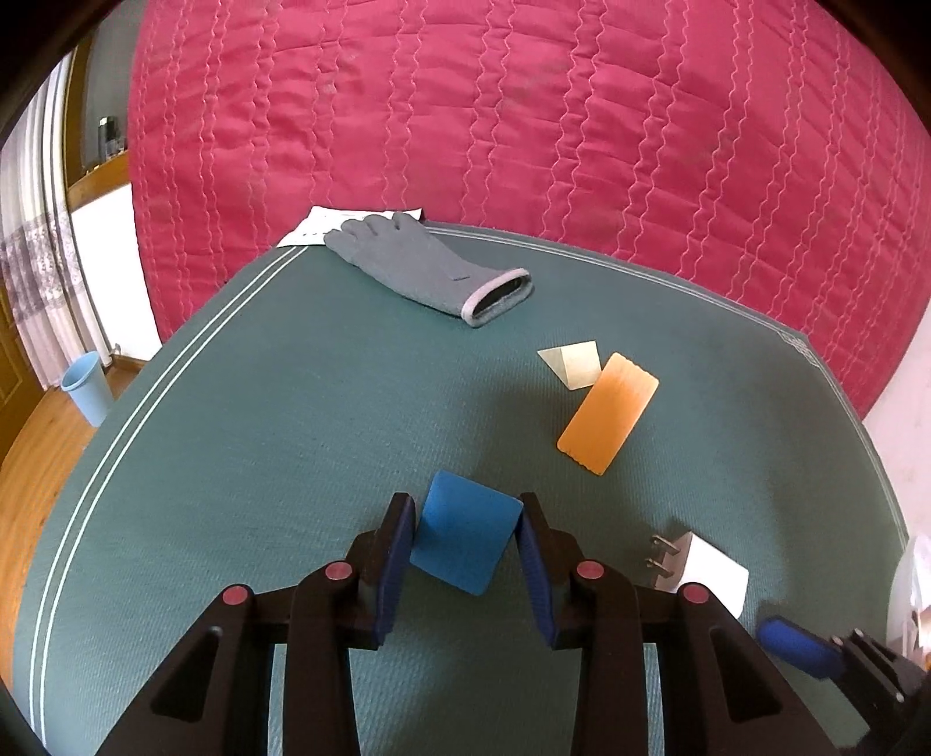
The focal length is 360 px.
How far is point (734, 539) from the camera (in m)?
0.151
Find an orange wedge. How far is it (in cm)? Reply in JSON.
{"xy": [608, 412], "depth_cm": 17.2}
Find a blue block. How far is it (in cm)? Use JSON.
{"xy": [463, 539], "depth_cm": 11.1}
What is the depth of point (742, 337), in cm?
32.2
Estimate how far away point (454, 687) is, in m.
0.101
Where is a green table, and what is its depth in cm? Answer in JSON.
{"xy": [262, 419], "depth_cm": 17.2}
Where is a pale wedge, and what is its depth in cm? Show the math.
Pixel: (574, 364)
Endpoints: (566, 345), (574, 389)
Apparent span = sqrt((574 - 566)^2 + (389 - 345)^2) = 45 px
True span: about 2.8 cm
Depth = focal length * true span / apparent span = 360 * 2.8 / 45 = 22.4 cm
